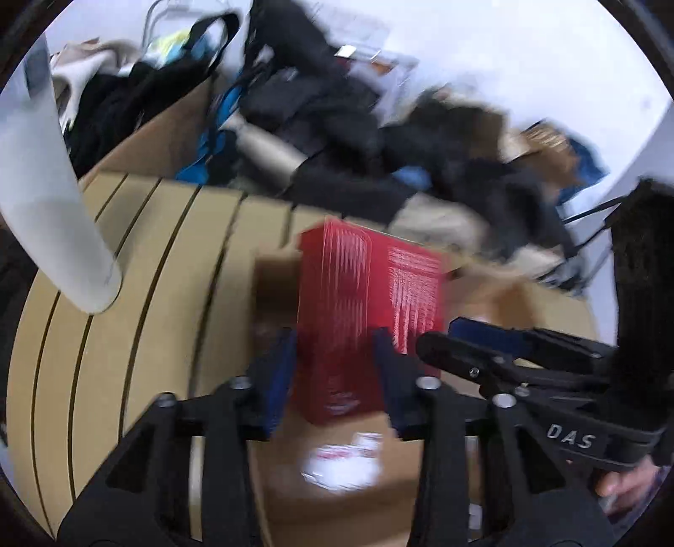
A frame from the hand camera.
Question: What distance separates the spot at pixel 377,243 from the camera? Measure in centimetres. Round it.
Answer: 13 centimetres

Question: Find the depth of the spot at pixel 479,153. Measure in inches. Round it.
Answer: 19 inches

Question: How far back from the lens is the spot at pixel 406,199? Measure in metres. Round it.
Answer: 0.36 metres

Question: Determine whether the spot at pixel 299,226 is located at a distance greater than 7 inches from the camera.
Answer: yes

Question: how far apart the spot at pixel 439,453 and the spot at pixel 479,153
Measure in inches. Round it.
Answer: 25 inches

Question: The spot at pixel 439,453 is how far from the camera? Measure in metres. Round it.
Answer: 0.05 metres

